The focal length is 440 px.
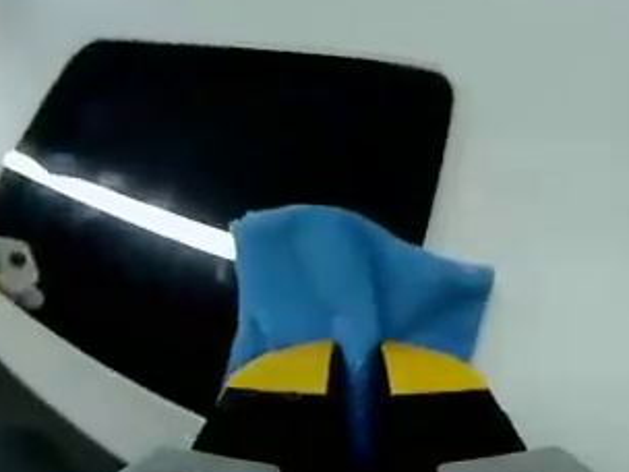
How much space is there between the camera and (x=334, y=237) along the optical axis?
0.125 meters

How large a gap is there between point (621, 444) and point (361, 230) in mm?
117

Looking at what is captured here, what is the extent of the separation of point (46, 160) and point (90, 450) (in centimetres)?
14.6

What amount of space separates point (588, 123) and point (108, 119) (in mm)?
225

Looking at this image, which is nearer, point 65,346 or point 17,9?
point 65,346

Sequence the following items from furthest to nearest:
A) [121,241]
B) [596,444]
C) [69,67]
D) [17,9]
[17,9], [69,67], [121,241], [596,444]

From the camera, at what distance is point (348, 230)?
0.414ft

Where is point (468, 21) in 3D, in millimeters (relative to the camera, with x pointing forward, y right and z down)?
(182, 75, -101)

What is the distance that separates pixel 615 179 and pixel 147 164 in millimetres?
195

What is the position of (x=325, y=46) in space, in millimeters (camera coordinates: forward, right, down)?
(192, 5, -89)

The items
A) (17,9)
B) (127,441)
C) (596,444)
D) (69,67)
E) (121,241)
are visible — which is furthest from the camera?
(17,9)

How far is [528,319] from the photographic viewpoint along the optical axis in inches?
5.17

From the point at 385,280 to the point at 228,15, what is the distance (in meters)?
0.179

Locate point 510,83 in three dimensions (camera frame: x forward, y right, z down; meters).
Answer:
(0.165, 0.084, -0.062)

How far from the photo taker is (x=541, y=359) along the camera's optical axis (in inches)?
4.94

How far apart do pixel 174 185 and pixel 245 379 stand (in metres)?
0.106

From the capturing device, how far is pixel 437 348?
0.116 meters

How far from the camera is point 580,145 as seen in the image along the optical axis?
14.8 centimetres

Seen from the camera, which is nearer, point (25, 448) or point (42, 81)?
point (25, 448)

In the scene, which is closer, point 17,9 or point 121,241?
point 121,241

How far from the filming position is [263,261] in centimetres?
13.0

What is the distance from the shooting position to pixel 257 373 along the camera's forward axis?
0.096m

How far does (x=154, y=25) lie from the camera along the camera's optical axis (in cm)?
22.8
